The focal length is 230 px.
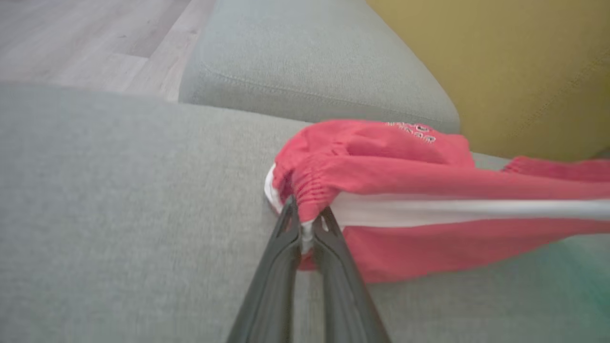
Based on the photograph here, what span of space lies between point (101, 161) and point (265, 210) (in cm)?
12.1

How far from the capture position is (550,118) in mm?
410

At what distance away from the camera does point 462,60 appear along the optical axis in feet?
1.803

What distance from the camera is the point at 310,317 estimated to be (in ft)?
0.413

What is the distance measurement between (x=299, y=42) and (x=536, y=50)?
17.24 inches

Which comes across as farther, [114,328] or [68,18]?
[68,18]

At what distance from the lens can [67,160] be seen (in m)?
0.154

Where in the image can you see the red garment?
[405, 166]

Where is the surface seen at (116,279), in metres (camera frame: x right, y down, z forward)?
(-0.096, 0.050, 0.116)

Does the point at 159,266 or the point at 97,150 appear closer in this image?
the point at 159,266

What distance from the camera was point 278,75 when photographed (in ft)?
1.205

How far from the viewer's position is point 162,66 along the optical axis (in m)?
0.883

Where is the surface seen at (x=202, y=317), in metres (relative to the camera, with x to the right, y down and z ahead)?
(-0.051, 0.068, 0.114)

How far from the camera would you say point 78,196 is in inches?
5.46

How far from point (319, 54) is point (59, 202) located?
410mm

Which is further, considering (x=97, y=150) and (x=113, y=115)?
(x=113, y=115)

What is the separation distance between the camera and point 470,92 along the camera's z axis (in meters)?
0.525

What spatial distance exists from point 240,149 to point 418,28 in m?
0.789
